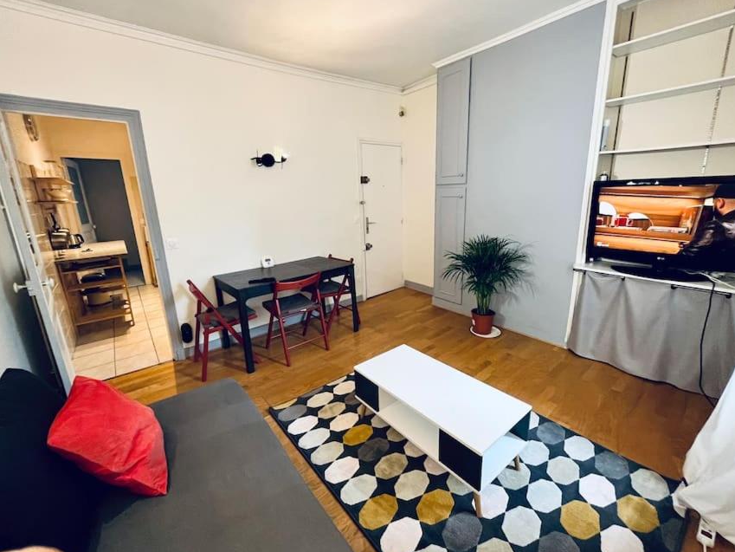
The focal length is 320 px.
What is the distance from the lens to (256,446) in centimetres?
138

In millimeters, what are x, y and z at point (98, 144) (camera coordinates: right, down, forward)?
(-4097, -2004, 4841)

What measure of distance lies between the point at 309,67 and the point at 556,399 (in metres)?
3.78

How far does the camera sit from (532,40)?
2.74 m

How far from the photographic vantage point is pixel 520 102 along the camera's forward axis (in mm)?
2911

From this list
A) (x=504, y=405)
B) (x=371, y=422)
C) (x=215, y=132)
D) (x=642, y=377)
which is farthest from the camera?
(x=215, y=132)

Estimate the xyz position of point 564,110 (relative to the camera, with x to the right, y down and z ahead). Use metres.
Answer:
(1.64, -1.37, 2.66)

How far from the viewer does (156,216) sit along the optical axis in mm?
2750

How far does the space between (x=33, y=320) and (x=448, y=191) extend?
370 cm

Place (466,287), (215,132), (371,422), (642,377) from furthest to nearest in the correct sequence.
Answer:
(466,287) → (215,132) → (642,377) → (371,422)

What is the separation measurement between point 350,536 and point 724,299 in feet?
8.64

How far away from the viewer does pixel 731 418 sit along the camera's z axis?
4.60 ft

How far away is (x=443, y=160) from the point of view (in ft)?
12.0

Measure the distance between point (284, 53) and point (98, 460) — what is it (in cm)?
332

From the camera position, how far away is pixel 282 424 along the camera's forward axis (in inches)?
83.3

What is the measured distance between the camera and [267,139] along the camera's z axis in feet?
10.7

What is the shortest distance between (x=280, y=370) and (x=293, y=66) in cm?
301

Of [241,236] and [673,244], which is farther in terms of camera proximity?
[241,236]

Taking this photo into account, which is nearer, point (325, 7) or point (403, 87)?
point (325, 7)

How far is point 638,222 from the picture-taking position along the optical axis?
2395 millimetres

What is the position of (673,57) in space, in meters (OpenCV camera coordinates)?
(2.18, -1.56, 2.29)

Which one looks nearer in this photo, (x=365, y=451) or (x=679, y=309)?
(x=365, y=451)

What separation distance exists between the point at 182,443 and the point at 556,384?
249 centimetres
